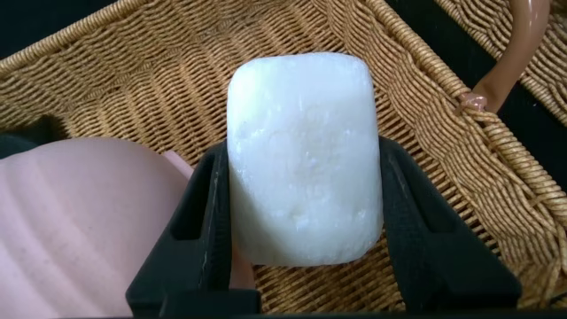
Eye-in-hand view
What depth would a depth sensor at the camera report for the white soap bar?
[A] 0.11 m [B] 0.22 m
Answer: [A]
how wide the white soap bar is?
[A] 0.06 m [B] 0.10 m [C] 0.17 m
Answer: [A]
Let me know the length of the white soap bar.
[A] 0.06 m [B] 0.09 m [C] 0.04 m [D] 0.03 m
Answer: [B]
